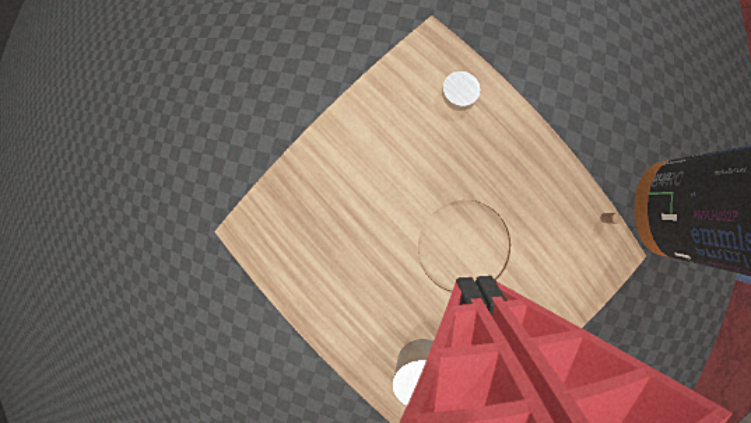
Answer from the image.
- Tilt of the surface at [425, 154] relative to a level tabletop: 0 degrees
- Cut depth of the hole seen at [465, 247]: 0.4 cm
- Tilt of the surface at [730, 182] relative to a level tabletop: 90 degrees
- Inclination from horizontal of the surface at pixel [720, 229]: 90 degrees
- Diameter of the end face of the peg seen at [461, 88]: 1.9 cm
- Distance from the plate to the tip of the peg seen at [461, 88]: 1.0 cm
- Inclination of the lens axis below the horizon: 82 degrees
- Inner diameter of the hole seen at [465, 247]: 5.0 cm
